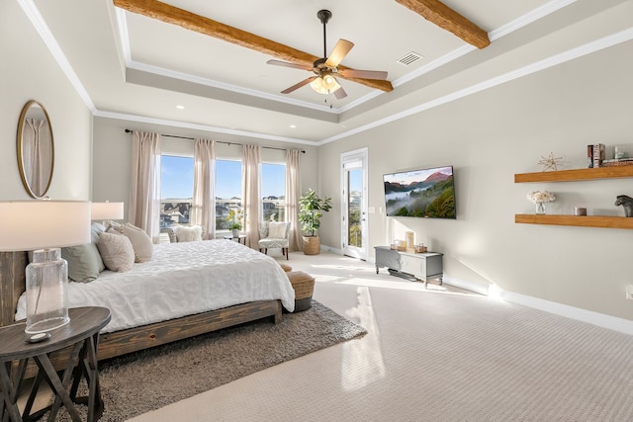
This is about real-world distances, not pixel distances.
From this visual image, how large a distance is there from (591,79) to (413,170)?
2349mm

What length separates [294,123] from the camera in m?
5.79

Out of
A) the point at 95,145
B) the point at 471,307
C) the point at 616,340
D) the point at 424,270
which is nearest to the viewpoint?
the point at 616,340

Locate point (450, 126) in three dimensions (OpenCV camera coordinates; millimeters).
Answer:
(2084, -1323, 4363)

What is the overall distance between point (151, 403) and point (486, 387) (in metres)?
2.31

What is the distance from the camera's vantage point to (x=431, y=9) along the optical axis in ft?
8.57

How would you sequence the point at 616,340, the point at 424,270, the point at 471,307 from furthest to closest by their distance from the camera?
the point at 424,270
the point at 471,307
the point at 616,340

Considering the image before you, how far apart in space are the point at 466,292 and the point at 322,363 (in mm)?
2782

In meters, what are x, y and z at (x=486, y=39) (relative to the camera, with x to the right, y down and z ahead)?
(1.91, -1.94, 3.16)

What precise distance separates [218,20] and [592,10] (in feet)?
11.8

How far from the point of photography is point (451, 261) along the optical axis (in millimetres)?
4406

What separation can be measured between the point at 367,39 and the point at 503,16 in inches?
55.6

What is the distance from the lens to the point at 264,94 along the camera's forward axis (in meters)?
4.89

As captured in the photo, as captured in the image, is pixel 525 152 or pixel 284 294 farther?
pixel 525 152

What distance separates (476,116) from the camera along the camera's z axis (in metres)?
4.03

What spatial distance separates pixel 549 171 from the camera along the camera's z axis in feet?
10.6

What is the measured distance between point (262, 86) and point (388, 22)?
7.52 feet

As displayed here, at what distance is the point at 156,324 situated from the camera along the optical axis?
2.35 metres

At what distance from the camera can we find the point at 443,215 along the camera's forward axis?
4.37 meters

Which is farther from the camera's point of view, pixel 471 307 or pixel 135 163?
pixel 135 163

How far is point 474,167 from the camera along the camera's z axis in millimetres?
4074

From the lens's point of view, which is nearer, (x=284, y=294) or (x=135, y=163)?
(x=284, y=294)

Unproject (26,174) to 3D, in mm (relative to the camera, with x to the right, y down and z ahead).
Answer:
(-2516, -317, 2432)
